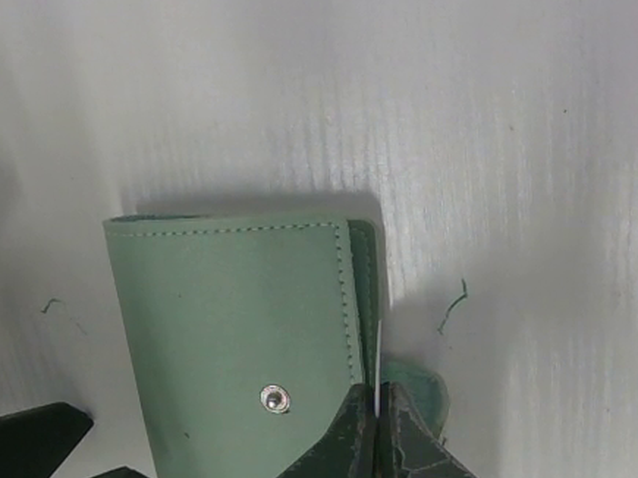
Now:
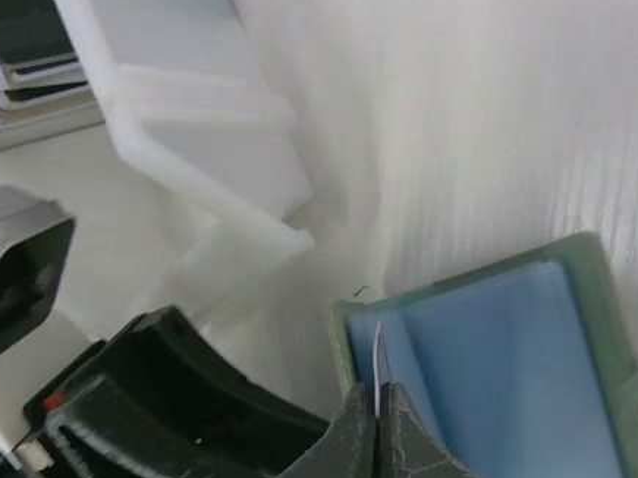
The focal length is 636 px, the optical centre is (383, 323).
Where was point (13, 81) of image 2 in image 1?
out of view
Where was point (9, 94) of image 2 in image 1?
out of view
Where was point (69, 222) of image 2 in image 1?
out of view
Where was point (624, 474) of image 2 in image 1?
hidden
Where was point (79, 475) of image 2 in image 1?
out of view
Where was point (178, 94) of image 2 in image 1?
out of view
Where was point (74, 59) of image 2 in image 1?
out of view
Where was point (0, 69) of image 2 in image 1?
out of view
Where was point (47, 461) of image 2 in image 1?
out of view
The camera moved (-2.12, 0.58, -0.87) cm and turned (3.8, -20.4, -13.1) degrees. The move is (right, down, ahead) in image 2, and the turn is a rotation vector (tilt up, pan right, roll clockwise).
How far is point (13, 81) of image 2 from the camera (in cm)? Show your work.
Same point in image 1: out of view, so can't triangulate
Depth ≈ 23.4 cm
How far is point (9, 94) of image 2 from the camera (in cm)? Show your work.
Same point in image 1: out of view, so can't triangulate
Depth ≈ 23.8 cm
